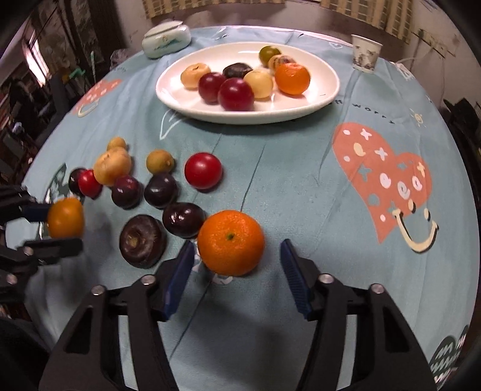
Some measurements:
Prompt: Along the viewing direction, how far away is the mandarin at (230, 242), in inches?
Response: 4.1 in or so.

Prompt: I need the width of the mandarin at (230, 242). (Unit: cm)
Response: 4.2 cm

